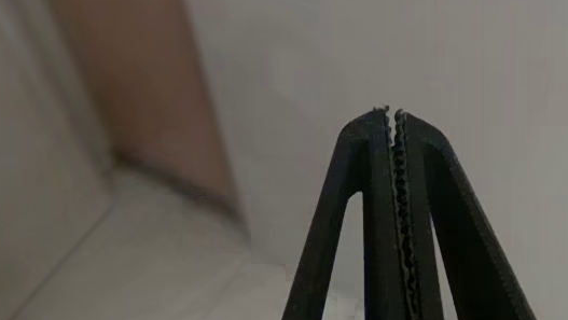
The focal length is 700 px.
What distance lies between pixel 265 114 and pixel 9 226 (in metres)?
0.474

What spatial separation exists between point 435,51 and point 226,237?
0.610m

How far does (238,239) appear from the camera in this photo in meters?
1.089

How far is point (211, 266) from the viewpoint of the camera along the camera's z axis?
1080 millimetres

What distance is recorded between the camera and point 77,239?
1160mm

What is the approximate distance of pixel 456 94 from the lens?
594 millimetres

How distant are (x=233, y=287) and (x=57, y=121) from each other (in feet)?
1.181

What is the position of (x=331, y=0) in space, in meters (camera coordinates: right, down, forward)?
(0.042, -0.136, 0.593)

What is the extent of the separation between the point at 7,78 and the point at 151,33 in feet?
0.719

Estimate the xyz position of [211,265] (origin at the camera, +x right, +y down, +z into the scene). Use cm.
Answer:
(-11.1, 16.8, 108.2)

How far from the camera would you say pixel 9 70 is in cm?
92.2

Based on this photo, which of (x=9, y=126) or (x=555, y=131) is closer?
(x=555, y=131)

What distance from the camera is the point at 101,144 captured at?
1151 millimetres

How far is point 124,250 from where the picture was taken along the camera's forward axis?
113.4cm

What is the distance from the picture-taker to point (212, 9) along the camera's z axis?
69.3cm

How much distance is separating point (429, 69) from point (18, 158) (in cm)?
64.6

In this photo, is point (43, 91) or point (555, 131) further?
point (43, 91)

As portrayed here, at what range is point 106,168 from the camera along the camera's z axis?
1178 mm

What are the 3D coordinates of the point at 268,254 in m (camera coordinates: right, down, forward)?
(-0.021, 0.149, 1.058)

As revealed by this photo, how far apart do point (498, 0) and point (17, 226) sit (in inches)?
31.64
